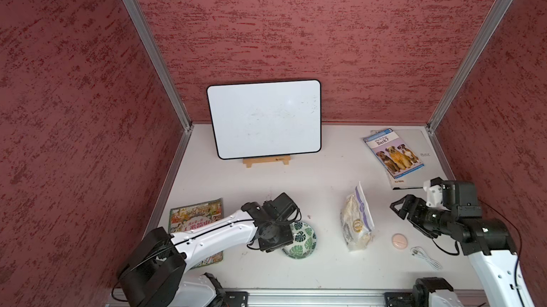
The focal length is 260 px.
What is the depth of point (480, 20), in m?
0.896
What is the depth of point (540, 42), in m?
0.720
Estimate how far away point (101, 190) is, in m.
0.728
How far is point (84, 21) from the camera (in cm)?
67.2
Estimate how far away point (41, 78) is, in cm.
55.7
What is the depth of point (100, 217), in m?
0.729
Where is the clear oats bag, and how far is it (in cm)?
(358, 225), 76.7 cm
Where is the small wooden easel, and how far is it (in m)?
(286, 159), 1.069 m
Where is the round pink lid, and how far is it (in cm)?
(399, 240), 87.1 cm
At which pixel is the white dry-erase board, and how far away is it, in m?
(254, 119), 0.975 m
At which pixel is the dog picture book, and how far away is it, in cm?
(400, 161), 106.4 cm
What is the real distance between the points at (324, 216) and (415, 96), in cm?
68.0
